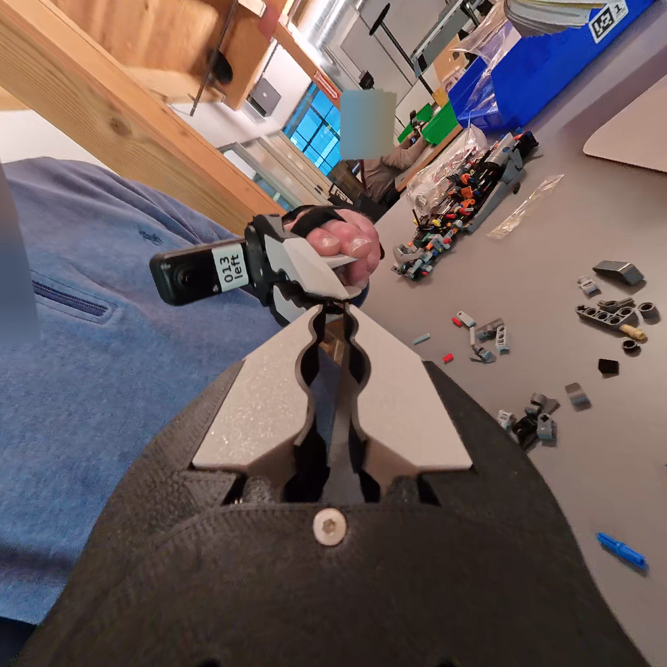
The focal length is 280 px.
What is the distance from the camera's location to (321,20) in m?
4.755

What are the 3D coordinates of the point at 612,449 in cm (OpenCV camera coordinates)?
(15.2, 6.3, 15.2)

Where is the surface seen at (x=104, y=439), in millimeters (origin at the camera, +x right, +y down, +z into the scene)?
(-190, 88, 232)

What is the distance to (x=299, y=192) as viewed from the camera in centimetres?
477.6

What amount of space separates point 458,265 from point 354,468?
283 mm

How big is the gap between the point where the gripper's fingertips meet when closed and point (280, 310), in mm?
89

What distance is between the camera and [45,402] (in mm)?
221

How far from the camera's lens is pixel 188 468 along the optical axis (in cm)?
6.2

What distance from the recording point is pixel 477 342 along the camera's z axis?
0.884 feet

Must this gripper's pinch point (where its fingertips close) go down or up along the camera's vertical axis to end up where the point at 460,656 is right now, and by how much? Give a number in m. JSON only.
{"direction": "down", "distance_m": 0.058}

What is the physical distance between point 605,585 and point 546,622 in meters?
0.149

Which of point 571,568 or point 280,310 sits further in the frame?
point 280,310

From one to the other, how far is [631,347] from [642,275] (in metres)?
0.057

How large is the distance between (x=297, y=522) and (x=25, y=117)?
3393mm

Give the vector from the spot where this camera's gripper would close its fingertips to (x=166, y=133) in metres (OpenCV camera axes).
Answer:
(-0.421, -0.487, 0.550)

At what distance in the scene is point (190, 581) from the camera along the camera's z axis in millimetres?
43

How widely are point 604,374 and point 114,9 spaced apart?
4369 mm

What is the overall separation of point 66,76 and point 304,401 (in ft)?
3.287

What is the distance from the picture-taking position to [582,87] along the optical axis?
392 millimetres

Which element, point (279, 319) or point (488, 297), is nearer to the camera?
point (279, 319)

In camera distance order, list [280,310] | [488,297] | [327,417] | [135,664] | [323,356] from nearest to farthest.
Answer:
1. [135,664]
2. [280,310]
3. [488,297]
4. [327,417]
5. [323,356]

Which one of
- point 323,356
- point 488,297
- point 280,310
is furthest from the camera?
point 323,356

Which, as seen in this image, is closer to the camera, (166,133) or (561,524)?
(561,524)

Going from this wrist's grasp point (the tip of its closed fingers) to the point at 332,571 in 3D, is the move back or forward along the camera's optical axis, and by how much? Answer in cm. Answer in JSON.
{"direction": "back", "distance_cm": 10.8}

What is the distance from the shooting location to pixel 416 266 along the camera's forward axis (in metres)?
0.427

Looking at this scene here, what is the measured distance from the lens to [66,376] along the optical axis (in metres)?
0.237

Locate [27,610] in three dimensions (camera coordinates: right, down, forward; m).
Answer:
(-0.191, 0.173, 0.174)
